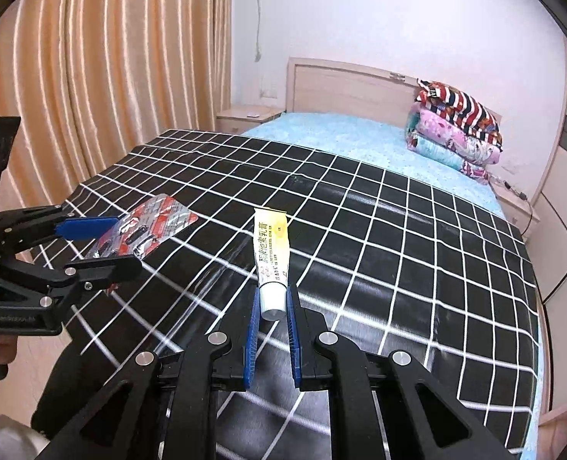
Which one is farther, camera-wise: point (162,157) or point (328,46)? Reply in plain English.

point (328,46)

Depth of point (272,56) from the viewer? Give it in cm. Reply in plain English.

Point (272,56) sits about 148.1 cm away.

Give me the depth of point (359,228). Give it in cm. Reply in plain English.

The depth is 26.5 cm.

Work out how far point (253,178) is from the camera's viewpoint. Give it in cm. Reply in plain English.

About 34.4 cm from the camera.

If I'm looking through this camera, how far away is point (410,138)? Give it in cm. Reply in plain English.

Point (410,138) sits about 117.6 cm away.

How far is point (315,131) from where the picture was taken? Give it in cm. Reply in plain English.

Its depth is about 126.4 cm.

